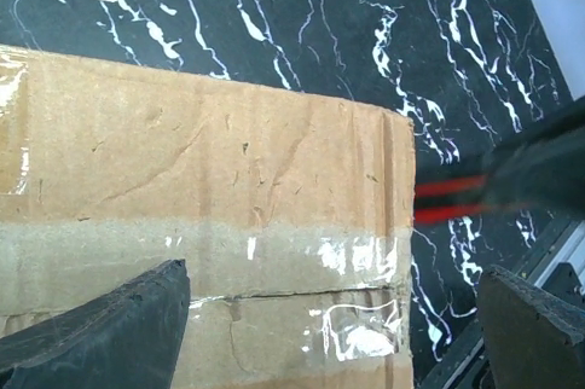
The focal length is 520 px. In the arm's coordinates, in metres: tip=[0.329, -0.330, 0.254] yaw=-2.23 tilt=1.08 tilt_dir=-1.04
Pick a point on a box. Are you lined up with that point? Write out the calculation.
Box: at (44, 172)
Going straight down, the gripper lands at: (293, 274)
Offset right in the image ≈ -0.072 m
Offset up in the image ≈ 0.025 m
Image right, in the arm's axes = (cos(yaw), sin(yaw)) = (cos(-2.23), sin(-2.23)) = (-0.612, -0.790)
Image up, in the arm's axes = (-sin(yaw), cos(yaw)) = (0.790, -0.612)
Move = offset right * image right + offset up * image up = -0.072 * (-0.612, -0.790) + 0.025 * (0.790, -0.612) = (0.064, 0.042) m
Target = tip + move = (0.329, -0.330) + (0.064, 0.042) = (0.393, -0.288) m
Length of the move = sqrt(0.064^2 + 0.042^2) = 0.077 m
Lined up (within 0.02 m)? 0.077 >= 0.02, so no
